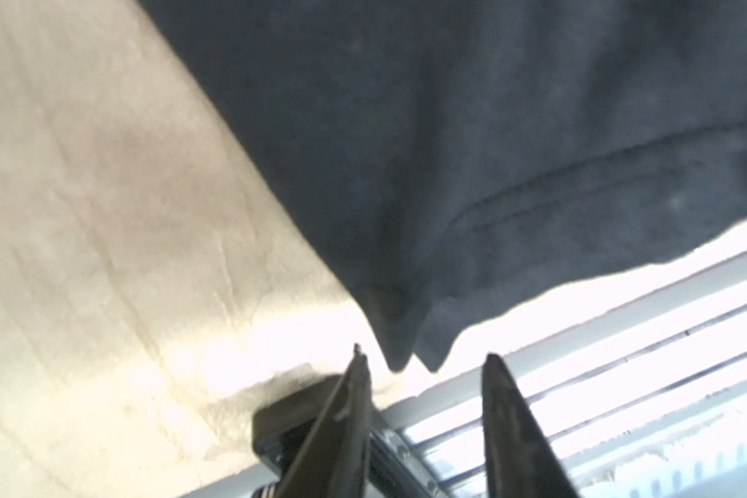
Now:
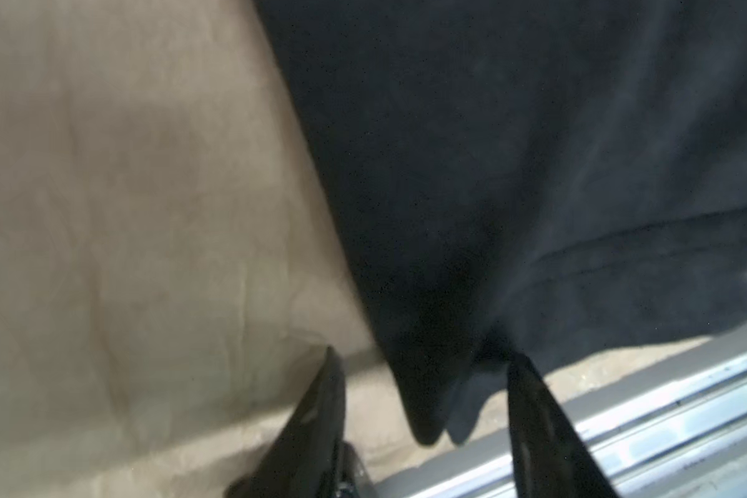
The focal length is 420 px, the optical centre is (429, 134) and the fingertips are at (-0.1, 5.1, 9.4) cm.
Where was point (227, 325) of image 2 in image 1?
[217, 282]
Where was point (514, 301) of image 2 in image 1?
[456, 246]
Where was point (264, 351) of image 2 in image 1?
[253, 301]
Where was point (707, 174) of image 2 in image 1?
[615, 111]
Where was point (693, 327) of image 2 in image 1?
[637, 256]
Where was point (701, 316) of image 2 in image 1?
[639, 245]
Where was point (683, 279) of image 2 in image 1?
[613, 212]
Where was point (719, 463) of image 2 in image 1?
[743, 391]
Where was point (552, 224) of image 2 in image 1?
[461, 175]
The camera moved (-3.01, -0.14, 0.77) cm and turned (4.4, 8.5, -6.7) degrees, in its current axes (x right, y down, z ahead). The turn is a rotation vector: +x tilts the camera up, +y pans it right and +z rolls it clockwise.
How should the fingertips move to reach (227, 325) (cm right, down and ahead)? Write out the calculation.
Match in image 1: (217, 282)
Lens distortion: small
Corrected for the turn = (217, 282) rotated by (-4.4, -8.5, 6.7) degrees = (103, 303)
Shift in x = 103 - 227 = -124 px
Pixels from centre = 103 - 429 = -326 px
Depth = (focal length * move right - pixels from centre * move ahead) / shift = (420 * (-3.01) - (-326) * 0.77) / (-124) = (-1264.2 - (-251.02)) / (-124) = -1013.18 / (-124) = 8.2 cm
Right of the camera: about -3.9 cm
Down from the camera: about 3.5 cm
Offset = (right, down, depth) - fingertips = (-3.9, 3.5, 8.2) - (-0.1, 5.1, 9.4) = (-3.8, -1.6, -1.2) cm
Between the fingers? no
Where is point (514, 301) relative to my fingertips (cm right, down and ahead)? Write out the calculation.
Match in image 1: (456, 246)
Lens distortion: small
Corrected for the turn = (456, 246) rotated by (-4.4, -8.5, 6.7) degrees = (378, 281)
Shift in x = 378 - 514 = -136 px
Pixels from centre = 378 - 429 = -51 px
Depth = (focal length * move right - pixels from centre * move ahead) / shift = (420 * (-3.01) - (-51) * 0.77) / (-136) = (-1264.2 - (-39.27)) / (-136) = -1224.93 / (-136) = 9.0 cm
Right of the camera: about 1.8 cm
Down from the camera: about 3.3 cm
Offset = (right, down, depth) - fingertips = (1.8, 3.3, 9.0) - (-0.1, 5.1, 9.4) = (1.9, -1.8, -0.4) cm
Between the fingers? maybe
